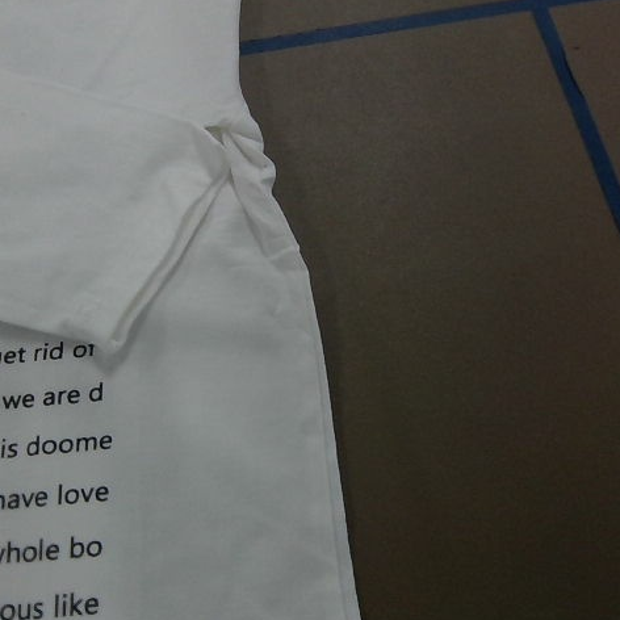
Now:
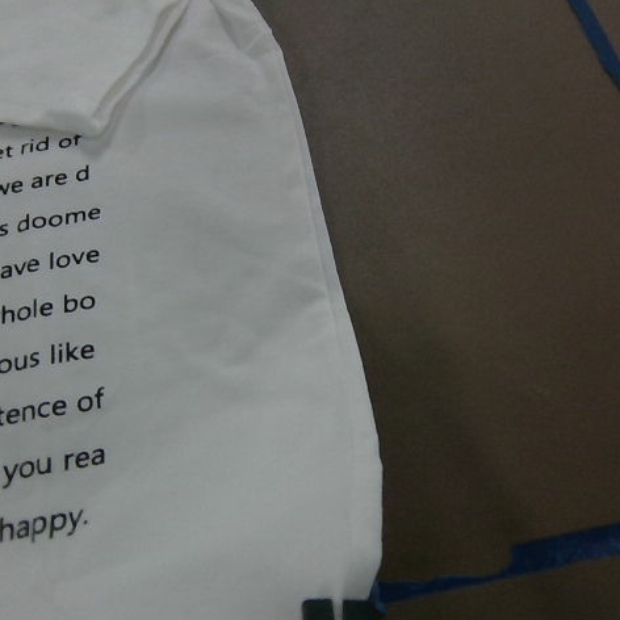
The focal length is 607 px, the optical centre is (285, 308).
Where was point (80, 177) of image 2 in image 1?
[93, 397]
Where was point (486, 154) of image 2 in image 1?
[508, 412]
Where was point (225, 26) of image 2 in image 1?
[252, 233]
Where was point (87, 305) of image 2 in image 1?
[93, 552]
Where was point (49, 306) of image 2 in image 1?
[55, 549]
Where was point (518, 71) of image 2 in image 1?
[548, 315]
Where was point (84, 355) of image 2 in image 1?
[88, 610]
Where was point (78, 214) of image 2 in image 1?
[89, 441]
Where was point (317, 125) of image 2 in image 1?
[338, 357]
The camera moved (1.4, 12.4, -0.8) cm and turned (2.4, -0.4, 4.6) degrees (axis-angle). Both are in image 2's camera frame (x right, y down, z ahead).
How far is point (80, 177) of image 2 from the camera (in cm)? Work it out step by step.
Match in image 1: (93, 397)
Lens distortion: small
With the camera's turn undone = (93, 397) rotated by (-2.4, 0.4, -4.6) degrees = (105, 438)
Disparity in y = 438 − 177 = 261 px
Pixels from centre = 438 − 308 = 130 px
Depth = (focal length × move down − pixels from centre × move ahead) ÷ disparity = (607 × 12.4 − 130 × (-0.8)) ÷ 261 = (7526.8 − (-104)) ÷ 261 = 7630.8 ÷ 261 = 29.2 cm
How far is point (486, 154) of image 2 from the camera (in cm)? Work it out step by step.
Match in image 1: (508, 412)
Lens distortion: small
With the camera's turn undone = (508, 412) rotated by (-2.4, 0.4, -4.6) degrees = (523, 420)
Disparity in y = 420 − 154 = 266 px
Pixels from centre = 420 − 308 = 112 px
Depth = (focal length × move down − pixels from centre × move ahead) ÷ disparity = (607 × 12.4 − 112 × (-0.8)) ÷ 266 = (7526.8 − (-89.6)) ÷ 266 = 7616.4 ÷ 266 = 28.6 cm
